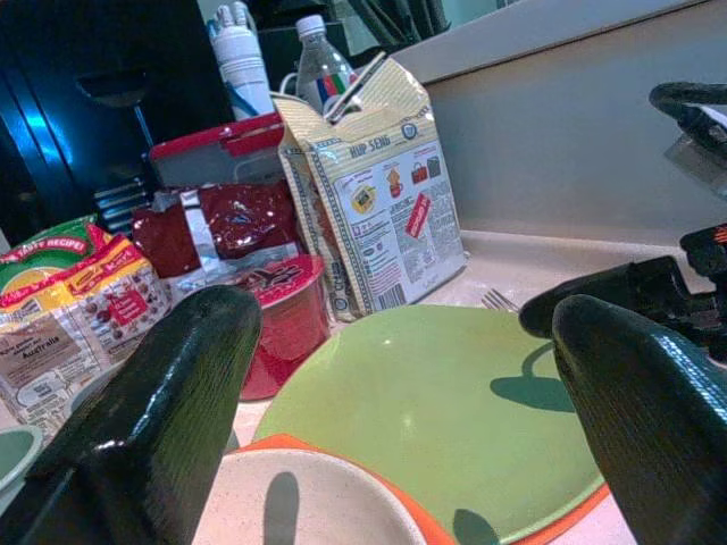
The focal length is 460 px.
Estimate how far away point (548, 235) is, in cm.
44.5
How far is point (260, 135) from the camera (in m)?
0.500
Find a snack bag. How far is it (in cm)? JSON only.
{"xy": [375, 159], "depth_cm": 41.2}
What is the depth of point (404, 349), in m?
0.367
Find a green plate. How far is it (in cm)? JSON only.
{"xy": [440, 397], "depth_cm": 30.4}
